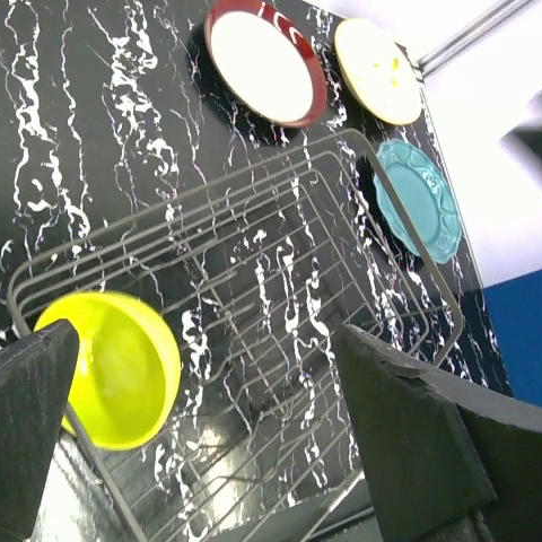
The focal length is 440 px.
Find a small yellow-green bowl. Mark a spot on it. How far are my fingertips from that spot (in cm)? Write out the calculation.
Where the fingertips would meet: pixel (208, 332), depth ≈ 14.9 cm
Small yellow-green bowl: pixel (125, 383), depth ≈ 31.1 cm
Forward = object depth − fingertip depth = 31.1 − 14.9 = 16.2 cm
Right of the fingertips ≈ -6.0 cm
Down from the fingertips ≈ 5.7 cm
Distance = √(forward² + right² + down²) = √(16.2² + (-6.0)² + 5.7²) = 18.2 cm
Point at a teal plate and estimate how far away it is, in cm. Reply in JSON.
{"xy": [419, 183], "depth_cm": 71.3}
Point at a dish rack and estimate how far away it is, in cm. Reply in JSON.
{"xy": [269, 256], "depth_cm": 51.1}
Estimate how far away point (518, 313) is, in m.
0.695
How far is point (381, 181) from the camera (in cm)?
61.3
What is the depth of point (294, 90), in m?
0.617
